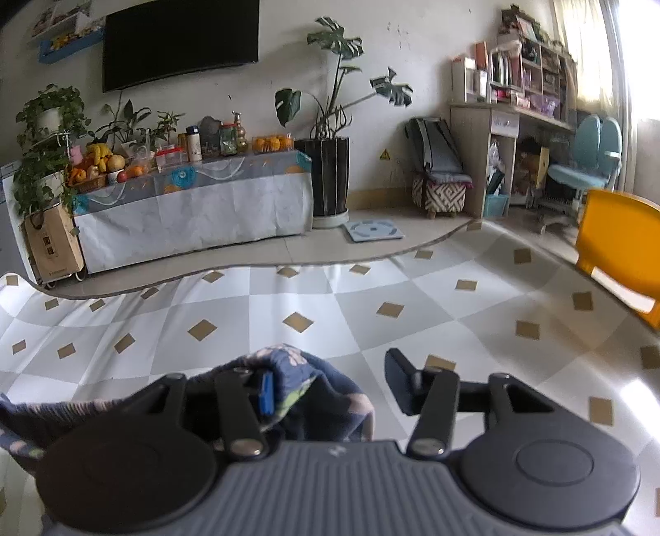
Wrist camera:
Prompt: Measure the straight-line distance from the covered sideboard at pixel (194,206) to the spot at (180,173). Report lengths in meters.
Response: 0.17

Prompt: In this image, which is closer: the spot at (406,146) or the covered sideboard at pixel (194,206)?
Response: covered sideboard at pixel (194,206)

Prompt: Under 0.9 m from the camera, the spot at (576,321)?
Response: Yes.

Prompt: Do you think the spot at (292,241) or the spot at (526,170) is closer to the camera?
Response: spot at (292,241)

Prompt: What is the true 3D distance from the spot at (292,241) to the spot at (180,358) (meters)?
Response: 1.07

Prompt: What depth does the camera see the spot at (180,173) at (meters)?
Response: 1.21

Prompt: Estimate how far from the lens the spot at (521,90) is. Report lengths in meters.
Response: 1.58

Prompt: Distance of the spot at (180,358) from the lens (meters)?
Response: 0.44

